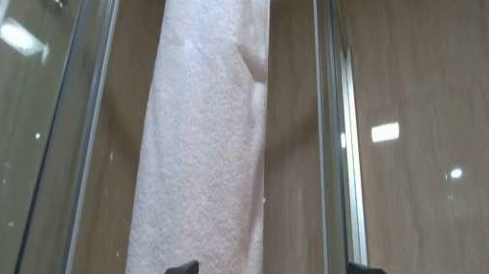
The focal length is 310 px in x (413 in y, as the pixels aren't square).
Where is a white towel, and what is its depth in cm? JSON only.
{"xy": [198, 208], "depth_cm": 40.0}
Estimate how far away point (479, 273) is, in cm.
91.1
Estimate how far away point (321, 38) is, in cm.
87.4
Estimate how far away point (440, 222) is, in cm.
99.1
